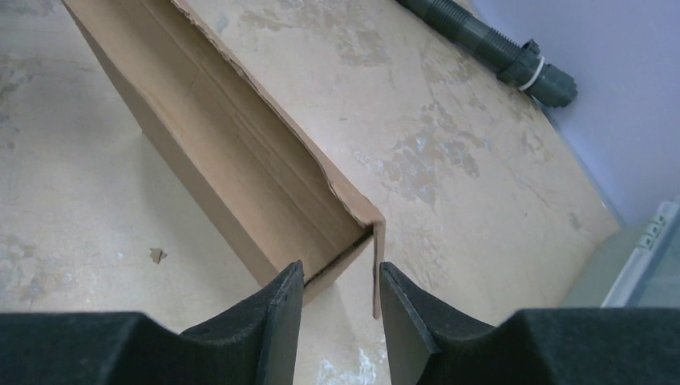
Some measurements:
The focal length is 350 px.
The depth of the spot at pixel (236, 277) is 343 mm.
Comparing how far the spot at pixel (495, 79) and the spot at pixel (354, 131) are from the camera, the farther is the spot at pixel (495, 79).
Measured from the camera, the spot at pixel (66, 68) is 394 mm away.
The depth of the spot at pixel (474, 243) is 420 mm.
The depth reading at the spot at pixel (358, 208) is 150 mm.
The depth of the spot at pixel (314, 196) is 189 mm.
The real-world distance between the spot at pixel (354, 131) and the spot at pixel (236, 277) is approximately 229 mm.
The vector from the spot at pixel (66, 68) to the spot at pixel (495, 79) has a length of 585 mm.
